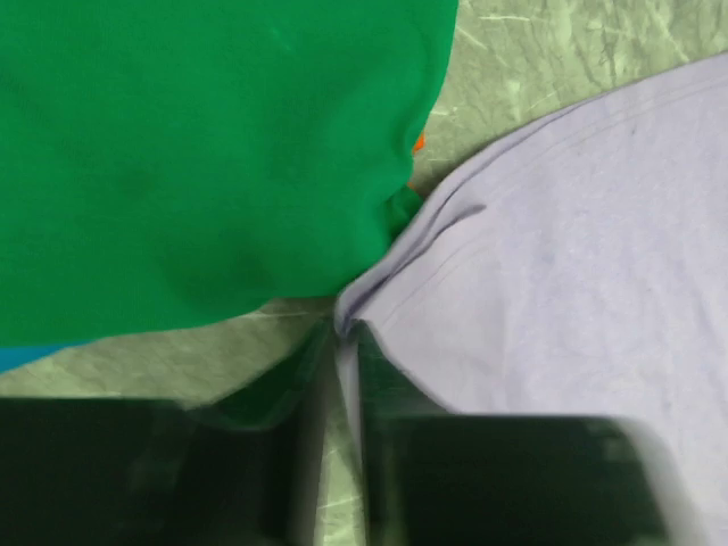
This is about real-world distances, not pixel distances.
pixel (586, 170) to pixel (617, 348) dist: 5.4 inches
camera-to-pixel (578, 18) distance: 9.9 inches
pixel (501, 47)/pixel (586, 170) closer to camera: pixel (501, 47)
